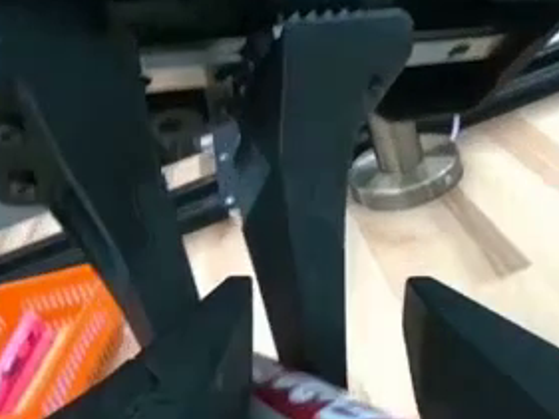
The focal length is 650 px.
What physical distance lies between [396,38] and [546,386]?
0.077m

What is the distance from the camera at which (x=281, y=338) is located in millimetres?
126

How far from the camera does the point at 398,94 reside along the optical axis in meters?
0.180

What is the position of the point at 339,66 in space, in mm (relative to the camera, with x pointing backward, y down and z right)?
(-124, -28, 11)

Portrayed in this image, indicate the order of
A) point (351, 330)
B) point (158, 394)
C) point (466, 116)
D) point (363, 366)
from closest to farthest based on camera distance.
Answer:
point (158, 394) < point (363, 366) < point (351, 330) < point (466, 116)

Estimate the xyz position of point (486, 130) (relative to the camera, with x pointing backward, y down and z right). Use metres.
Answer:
(-0.584, -0.072, 0.188)

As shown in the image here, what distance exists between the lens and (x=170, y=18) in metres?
0.132

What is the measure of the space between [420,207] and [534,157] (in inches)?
3.96

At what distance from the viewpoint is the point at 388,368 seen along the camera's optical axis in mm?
379

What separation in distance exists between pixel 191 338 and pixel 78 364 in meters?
0.387

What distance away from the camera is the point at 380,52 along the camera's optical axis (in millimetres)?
125

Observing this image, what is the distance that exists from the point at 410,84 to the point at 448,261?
28.2 cm

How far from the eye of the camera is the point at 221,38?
143 mm

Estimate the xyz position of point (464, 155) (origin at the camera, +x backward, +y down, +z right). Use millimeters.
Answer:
(-558, -47, 160)

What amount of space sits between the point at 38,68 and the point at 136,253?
0.035m

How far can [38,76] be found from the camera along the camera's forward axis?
0.106 metres

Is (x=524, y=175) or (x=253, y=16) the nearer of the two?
(x=253, y=16)

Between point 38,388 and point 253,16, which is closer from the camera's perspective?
point 253,16

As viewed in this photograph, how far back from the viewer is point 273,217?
129mm

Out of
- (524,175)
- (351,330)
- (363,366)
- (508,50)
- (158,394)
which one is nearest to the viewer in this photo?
(158,394)

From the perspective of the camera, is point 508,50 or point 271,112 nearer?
point 271,112

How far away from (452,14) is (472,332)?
0.095m

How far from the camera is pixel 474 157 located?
0.550m
